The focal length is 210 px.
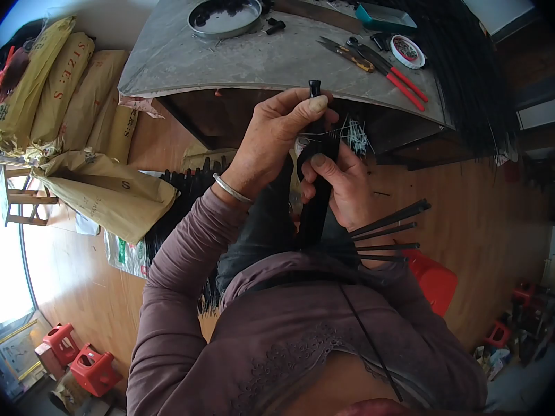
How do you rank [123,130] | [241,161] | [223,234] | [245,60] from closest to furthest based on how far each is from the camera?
[241,161]
[223,234]
[245,60]
[123,130]

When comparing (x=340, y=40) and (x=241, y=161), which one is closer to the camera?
(x=241, y=161)

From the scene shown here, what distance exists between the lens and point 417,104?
0.315 m

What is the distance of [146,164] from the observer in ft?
3.509

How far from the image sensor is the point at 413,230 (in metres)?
1.182

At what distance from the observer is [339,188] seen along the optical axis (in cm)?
24.5

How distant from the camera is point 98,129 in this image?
0.754 metres

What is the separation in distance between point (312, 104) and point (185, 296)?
0.926 ft

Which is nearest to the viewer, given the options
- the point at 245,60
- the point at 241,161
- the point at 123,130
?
the point at 241,161

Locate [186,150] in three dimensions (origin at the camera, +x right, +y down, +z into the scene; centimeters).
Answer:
(-48.9, -30.9, 104.8)

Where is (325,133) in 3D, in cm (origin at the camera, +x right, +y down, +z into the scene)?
(5.7, -8.8, 23.8)

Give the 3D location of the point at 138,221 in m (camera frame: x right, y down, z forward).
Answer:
(-0.628, 0.063, 0.816)

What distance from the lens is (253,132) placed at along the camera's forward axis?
215 mm

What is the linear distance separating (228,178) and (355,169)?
15.4 cm

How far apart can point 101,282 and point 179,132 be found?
1.221 meters

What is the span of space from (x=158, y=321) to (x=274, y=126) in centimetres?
24.8

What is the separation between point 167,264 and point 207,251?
0.060m

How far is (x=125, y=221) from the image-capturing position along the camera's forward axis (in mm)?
789

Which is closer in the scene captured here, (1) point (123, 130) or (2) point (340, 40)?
(2) point (340, 40)

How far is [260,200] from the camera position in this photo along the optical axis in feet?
1.506

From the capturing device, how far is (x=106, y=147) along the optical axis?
857 mm

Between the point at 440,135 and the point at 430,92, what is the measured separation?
0.297 metres
